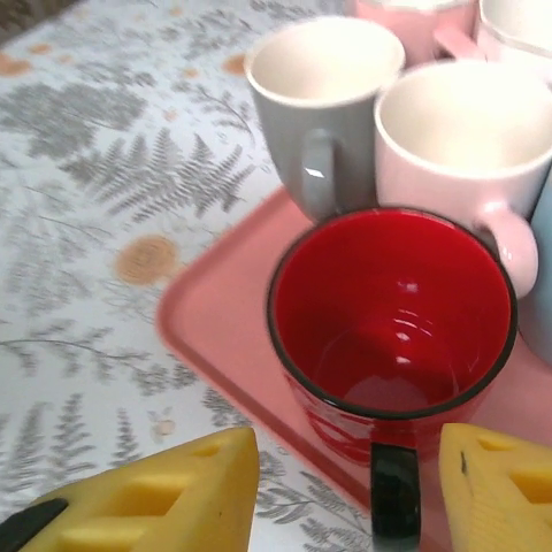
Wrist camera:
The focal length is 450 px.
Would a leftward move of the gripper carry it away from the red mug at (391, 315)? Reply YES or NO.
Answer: YES
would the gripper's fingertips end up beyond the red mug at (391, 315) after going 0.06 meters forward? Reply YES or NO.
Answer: NO
